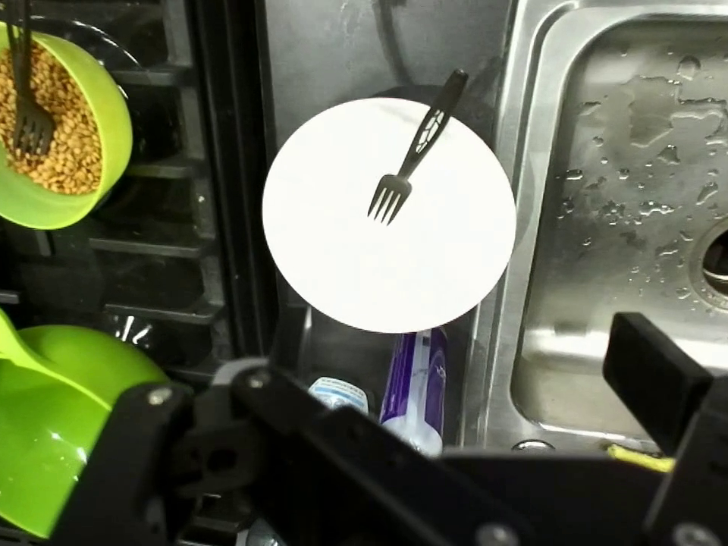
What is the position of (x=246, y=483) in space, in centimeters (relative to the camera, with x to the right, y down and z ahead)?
(-2.4, 4.3, 11.5)

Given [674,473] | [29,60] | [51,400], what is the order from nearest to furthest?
[674,473] < [29,60] < [51,400]

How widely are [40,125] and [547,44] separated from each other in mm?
338

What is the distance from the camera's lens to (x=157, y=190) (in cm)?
45.3

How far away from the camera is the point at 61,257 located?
51.5 centimetres

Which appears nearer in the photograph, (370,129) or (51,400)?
(370,129)

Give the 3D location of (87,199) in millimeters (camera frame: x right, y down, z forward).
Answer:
(-179, -47, 359)

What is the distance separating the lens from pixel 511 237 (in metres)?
0.38

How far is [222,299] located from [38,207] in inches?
5.45

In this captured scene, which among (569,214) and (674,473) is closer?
(674,473)

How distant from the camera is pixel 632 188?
1.799ft

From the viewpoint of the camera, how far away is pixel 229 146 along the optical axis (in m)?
0.40

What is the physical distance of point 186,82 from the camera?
348 mm

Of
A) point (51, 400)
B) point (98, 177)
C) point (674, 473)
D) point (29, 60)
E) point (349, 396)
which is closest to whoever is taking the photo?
point (674, 473)

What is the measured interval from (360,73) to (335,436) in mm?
372

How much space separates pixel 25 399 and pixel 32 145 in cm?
21.0

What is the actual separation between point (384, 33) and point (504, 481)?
1.226 ft

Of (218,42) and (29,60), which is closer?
(29,60)

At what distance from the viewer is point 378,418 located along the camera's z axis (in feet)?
1.87

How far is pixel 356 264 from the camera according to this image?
0.44m

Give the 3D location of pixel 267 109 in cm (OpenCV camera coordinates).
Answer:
(-7.7, -13.0, 44.1)

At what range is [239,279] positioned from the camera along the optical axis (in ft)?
1.46

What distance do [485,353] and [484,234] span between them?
0.502 ft
